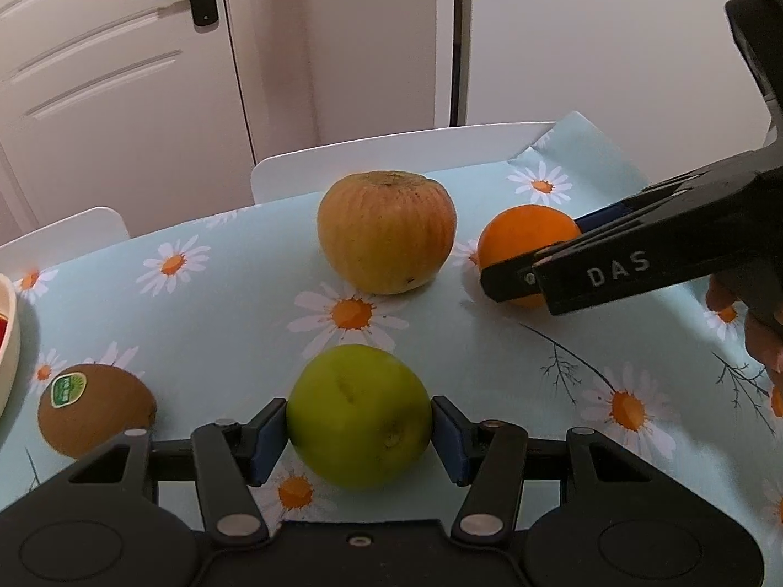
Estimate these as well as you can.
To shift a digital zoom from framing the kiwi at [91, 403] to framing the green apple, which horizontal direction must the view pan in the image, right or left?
right
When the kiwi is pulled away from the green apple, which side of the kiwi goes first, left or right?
left
